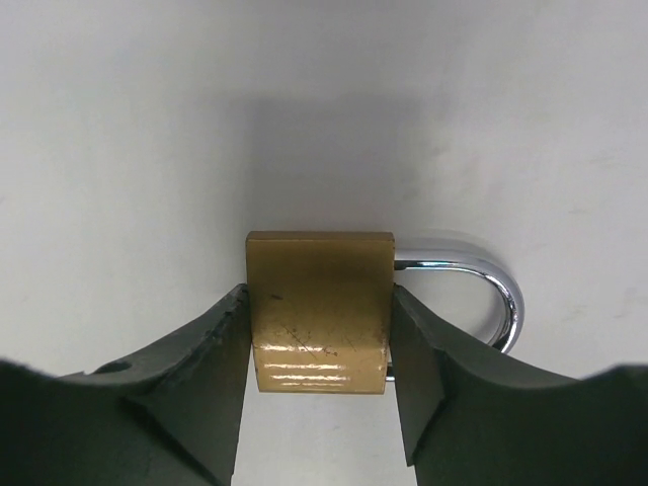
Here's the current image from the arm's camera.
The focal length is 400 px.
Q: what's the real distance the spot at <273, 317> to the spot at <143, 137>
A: 7.6 centimeters
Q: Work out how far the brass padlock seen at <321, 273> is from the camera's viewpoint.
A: 13.4 centimeters
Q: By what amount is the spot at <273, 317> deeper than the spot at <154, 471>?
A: 7.3 centimeters
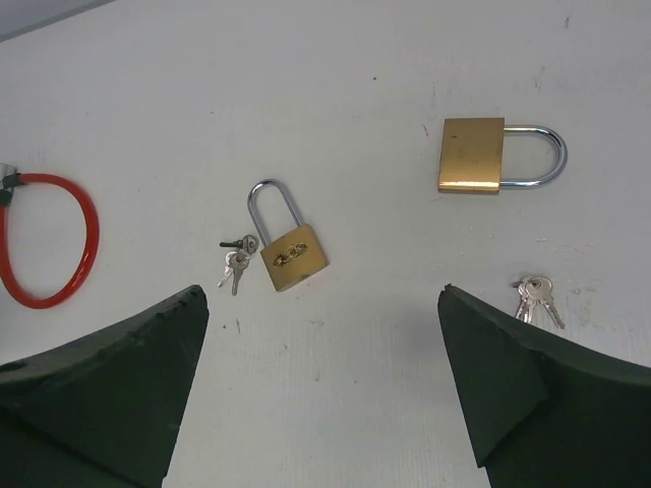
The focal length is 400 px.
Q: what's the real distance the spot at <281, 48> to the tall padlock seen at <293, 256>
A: 24.7 centimeters
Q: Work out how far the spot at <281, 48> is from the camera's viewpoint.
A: 44.8 centimeters
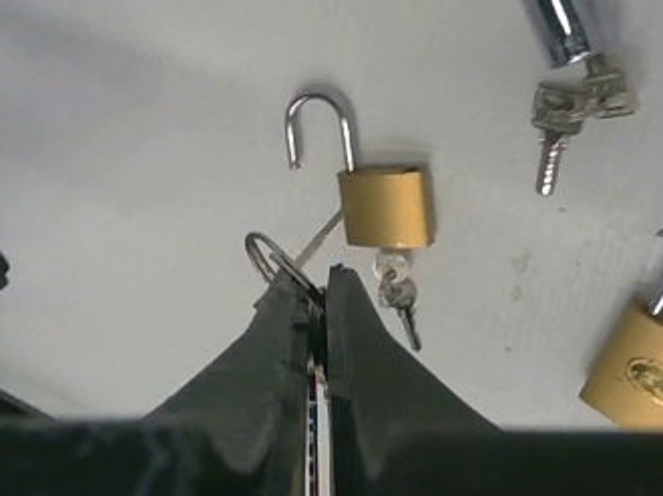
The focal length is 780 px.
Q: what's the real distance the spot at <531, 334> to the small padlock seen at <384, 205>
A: 7.8 centimeters
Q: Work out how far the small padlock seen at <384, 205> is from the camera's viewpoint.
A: 30.8 centimeters
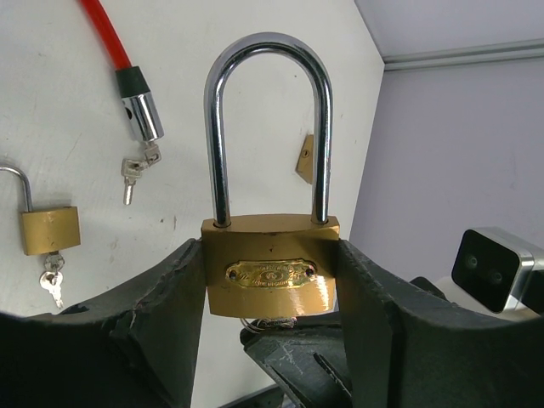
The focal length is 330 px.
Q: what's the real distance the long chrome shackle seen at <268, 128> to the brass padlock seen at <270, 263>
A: 34.4 centimeters
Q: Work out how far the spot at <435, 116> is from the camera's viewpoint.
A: 74.7 centimeters
